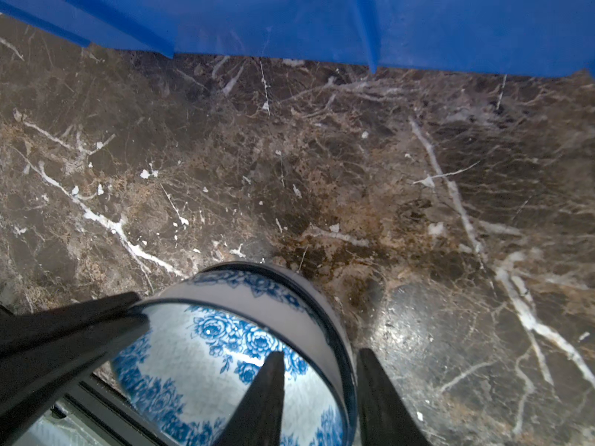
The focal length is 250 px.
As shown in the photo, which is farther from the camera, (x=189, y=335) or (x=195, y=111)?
(x=195, y=111)

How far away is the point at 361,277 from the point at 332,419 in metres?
0.073

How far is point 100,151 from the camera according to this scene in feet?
0.839

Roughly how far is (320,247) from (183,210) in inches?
4.87

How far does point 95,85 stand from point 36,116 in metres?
0.100

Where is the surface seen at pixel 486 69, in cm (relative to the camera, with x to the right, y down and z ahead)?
(9.5, -7.2, 11.6)

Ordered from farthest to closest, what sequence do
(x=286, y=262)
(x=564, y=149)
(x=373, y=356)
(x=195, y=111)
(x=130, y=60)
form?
(x=130, y=60), (x=195, y=111), (x=286, y=262), (x=564, y=149), (x=373, y=356)

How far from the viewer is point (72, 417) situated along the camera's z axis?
316 mm

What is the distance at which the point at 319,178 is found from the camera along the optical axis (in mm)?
166

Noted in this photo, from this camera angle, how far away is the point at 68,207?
28.5 centimetres

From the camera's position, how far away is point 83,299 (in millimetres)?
291

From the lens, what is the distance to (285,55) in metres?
0.161

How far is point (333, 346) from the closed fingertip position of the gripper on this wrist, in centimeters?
1.4

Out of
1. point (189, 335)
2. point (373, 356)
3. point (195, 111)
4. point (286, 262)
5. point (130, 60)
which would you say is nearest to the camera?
point (373, 356)

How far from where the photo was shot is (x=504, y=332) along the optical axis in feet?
0.425

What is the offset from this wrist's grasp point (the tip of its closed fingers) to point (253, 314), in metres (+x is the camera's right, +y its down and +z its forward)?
(-0.024, -0.018, 0.001)

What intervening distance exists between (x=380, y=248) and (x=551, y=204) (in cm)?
8.9

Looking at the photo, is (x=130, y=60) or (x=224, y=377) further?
(x=130, y=60)

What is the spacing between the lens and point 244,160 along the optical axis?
0.623 feet

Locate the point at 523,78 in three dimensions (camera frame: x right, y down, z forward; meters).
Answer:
(0.115, -0.069, 0.116)

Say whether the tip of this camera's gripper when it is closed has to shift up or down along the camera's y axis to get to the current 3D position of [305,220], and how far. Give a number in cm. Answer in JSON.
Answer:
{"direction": "up", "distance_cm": 5.1}

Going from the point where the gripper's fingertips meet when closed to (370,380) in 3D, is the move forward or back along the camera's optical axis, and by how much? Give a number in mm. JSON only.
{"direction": "back", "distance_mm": 20}

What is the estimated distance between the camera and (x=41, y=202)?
0.305 meters

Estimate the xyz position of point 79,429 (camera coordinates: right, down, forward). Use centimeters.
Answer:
(-24.5, 21.9, 30.9)

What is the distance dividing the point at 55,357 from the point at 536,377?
216mm

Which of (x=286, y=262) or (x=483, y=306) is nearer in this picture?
(x=483, y=306)

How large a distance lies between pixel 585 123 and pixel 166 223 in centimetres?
28.4
